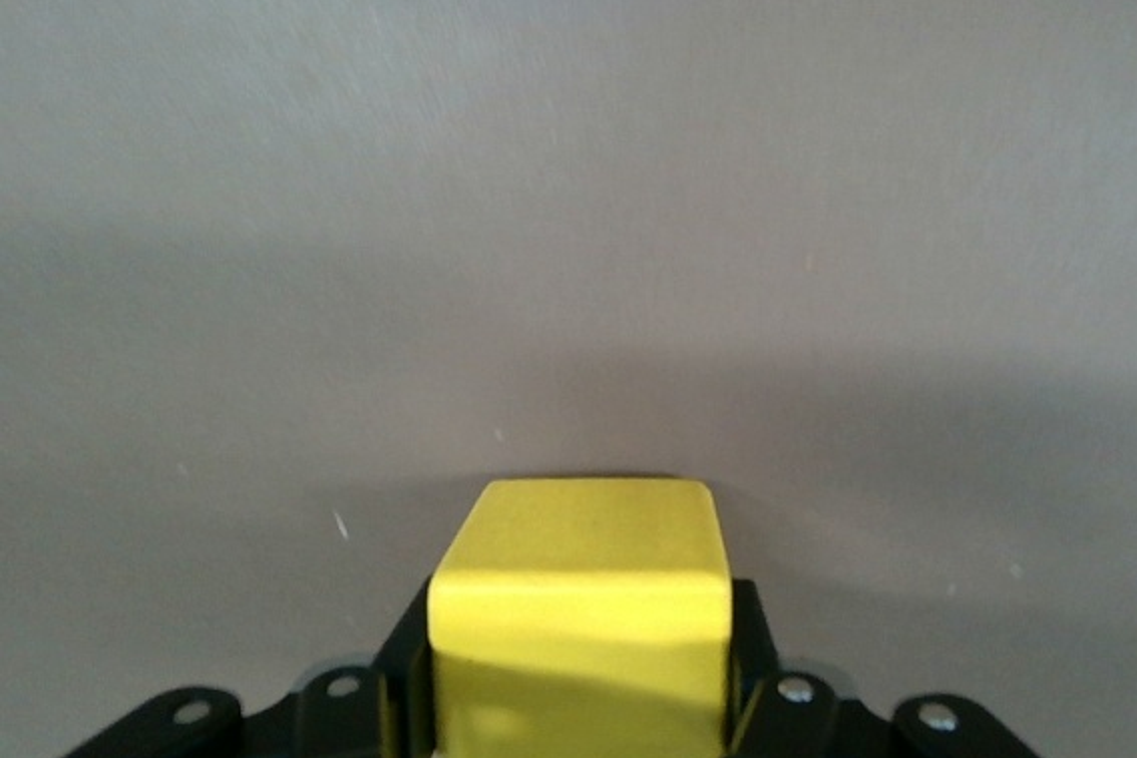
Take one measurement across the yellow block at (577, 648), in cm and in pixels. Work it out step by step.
Real span ≈ 4.9 cm
Edges: (434, 648), (726, 648)
Apparent span = 726 − 434 = 292 px
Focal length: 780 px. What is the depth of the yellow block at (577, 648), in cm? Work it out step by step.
Depth = focal length × real span / apparent span = 780 × 4.9 / 292 = 13.1 cm
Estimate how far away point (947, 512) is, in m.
0.178
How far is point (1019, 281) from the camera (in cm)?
16.9
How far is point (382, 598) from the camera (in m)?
0.183
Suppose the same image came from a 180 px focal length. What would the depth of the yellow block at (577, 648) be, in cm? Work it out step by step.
Depth = focal length × real span / apparent span = 180 × 4.9 / 292 = 3.0 cm
